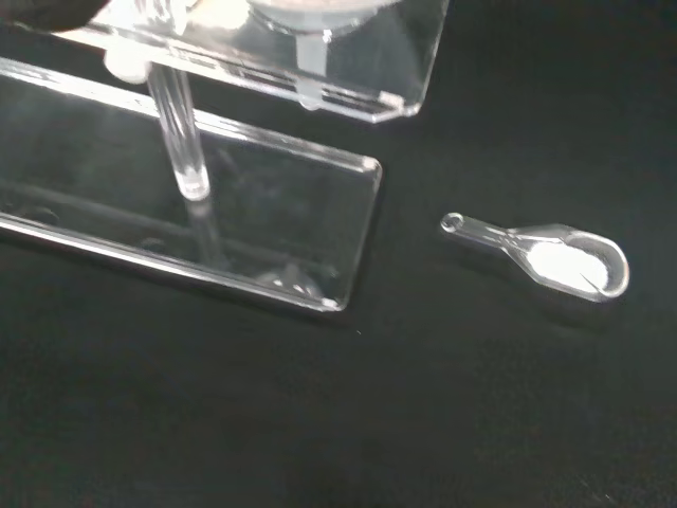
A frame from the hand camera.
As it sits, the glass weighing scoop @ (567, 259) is 1.8 centimetres tall.
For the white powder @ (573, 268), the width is 2.2 centimetres.
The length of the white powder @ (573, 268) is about 4.6 centimetres.
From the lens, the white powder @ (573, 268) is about 36.7 centimetres away.
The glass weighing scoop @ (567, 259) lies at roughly 36.7 centimetres from the camera.
